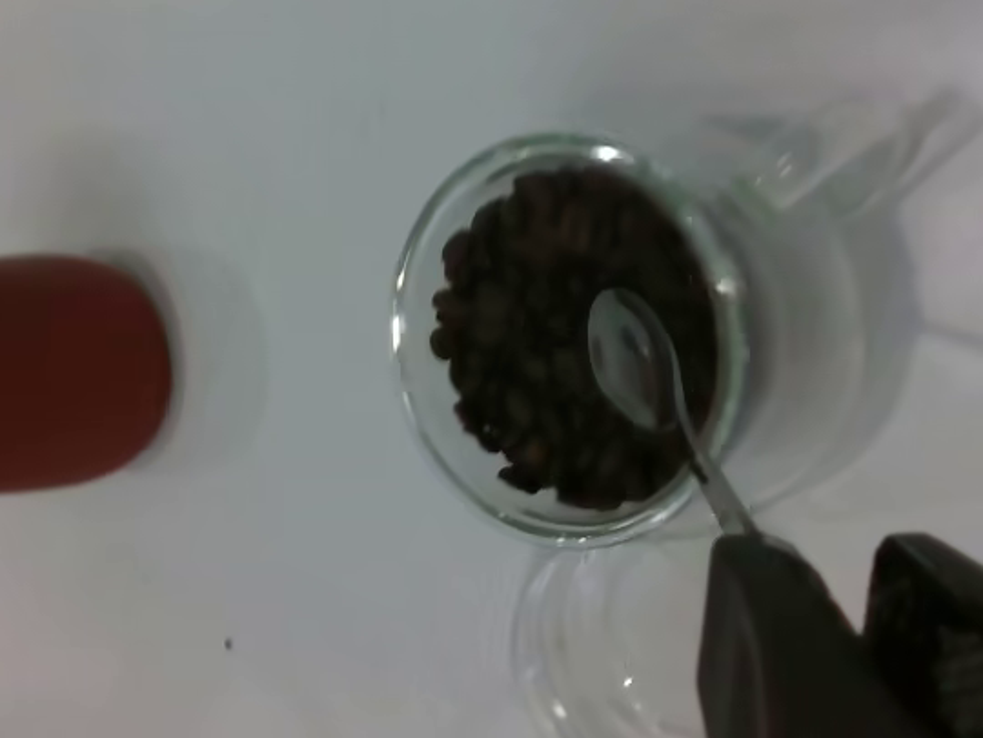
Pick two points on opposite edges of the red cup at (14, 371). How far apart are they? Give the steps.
True size ≈ 8.4 cm
Edges: (5, 260), (25, 488)
Apparent size = √((25 − 5)² + (488 − 260)²) = 229 px
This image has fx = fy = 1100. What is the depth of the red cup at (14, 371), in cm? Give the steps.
Depth = focal length × true size / apparent size = 1100 × 8.4 / 229 = 40.3 cm
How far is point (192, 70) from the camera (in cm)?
42.4
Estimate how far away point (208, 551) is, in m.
0.427
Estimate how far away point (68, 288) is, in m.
0.413
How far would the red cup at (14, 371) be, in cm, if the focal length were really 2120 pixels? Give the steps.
Depth = focal length × true size / apparent size = 2120 × 8.4 / 229 = 77.8 cm
